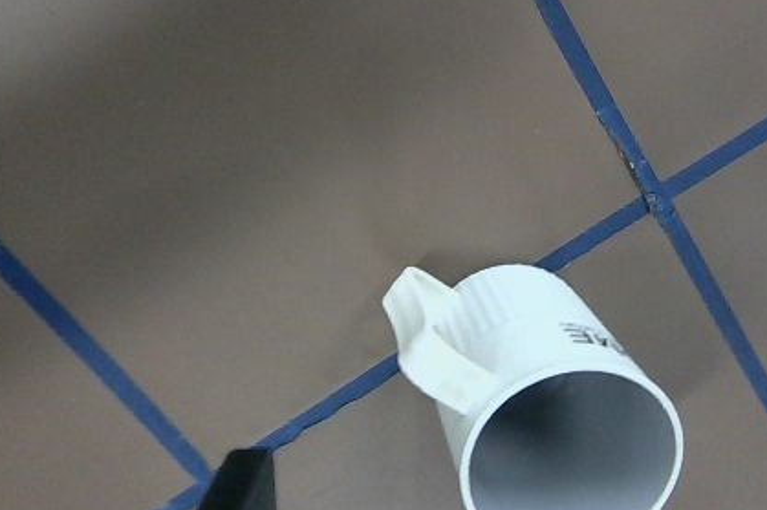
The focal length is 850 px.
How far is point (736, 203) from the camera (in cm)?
41.8
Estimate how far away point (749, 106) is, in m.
0.404
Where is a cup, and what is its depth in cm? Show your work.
Position in the image: (575, 494)
Edge pixels: (447, 436), (626, 354)
Span in the image = √((626 - 447)² + (436 - 354)²) = 197 px
Actual span ≈ 7.5 cm
Depth = focal length · actual span / span in the image = 850 · 7.5 / 197 = 32.4 cm
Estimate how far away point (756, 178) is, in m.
0.416
